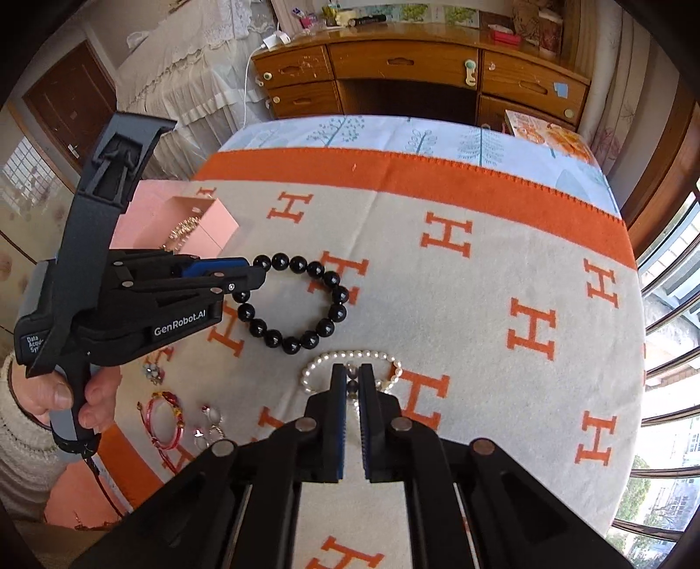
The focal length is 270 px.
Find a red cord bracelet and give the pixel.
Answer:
(164,420)

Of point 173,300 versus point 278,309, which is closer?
point 173,300

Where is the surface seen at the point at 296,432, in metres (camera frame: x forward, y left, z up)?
(0.076, 0.017, -0.041)

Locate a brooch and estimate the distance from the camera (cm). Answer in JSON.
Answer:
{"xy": [153, 372], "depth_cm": 22.2}

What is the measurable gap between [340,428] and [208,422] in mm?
186

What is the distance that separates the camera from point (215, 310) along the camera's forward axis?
13.1 cm

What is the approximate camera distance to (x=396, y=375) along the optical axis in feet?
0.618

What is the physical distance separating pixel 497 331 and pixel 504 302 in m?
0.027

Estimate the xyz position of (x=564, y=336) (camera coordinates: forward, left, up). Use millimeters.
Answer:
(171, -180, -30)

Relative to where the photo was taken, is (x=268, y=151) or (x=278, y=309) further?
(x=268, y=151)

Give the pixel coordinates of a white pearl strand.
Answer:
(324,360)

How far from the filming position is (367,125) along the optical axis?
0.339 meters

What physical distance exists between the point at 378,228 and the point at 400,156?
0.119m

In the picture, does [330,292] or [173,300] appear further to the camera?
[330,292]

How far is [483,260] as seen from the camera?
21.4cm

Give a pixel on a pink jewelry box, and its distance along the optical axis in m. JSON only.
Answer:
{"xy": [219, 223], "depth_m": 0.263}

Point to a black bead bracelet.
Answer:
[306, 339]

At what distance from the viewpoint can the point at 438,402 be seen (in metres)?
0.176

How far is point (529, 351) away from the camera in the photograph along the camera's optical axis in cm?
17.5

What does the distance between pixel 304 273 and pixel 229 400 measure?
0.133m

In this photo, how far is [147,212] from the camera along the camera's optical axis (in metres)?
0.617

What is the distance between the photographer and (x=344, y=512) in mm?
152
